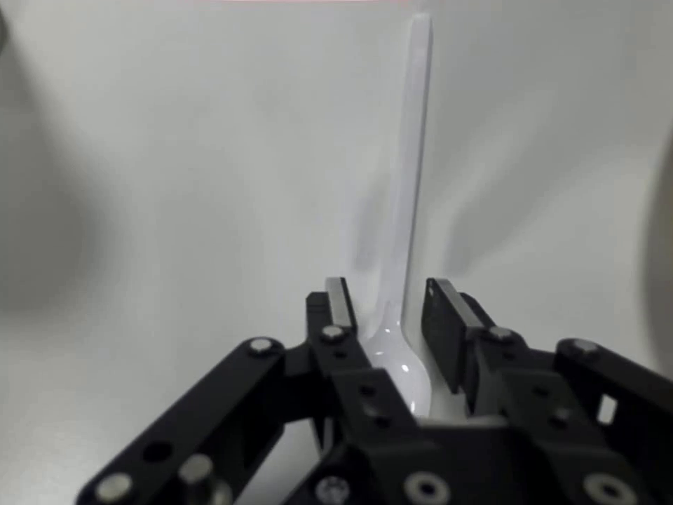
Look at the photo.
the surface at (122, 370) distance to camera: 186mm
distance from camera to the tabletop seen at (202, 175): 167mm
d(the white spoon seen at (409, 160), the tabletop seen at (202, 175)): 73mm
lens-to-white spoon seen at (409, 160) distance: 170mm
